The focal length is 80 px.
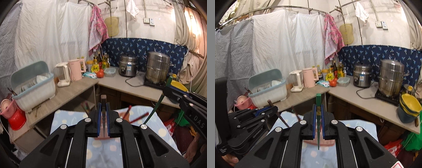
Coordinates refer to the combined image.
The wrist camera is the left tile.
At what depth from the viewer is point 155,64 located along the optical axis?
64.6 centimetres

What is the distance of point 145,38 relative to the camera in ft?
2.85

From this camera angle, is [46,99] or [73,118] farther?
[46,99]

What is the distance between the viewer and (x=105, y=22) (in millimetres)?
1133

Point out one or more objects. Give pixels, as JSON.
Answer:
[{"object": "dark brown wooden chopstick", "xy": [103, 99]}]

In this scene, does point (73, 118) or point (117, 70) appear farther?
point (117, 70)

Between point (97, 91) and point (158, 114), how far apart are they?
2.764ft

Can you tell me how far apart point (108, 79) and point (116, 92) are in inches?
6.84

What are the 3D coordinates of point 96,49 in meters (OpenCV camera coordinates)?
(-0.112, -0.575, 1.230)

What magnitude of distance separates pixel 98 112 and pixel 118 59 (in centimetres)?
129.2

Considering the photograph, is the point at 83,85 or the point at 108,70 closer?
the point at 83,85

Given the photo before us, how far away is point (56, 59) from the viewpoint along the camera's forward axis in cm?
74.6

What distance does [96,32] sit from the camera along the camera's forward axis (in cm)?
107.4

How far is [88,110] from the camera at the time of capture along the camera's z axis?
28.8 cm

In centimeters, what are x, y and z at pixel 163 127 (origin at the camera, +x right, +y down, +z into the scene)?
(37.8, 27.5, 34.1)

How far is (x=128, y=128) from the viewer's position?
0.208 feet

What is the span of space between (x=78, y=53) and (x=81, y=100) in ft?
2.18

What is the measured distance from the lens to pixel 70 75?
837 millimetres
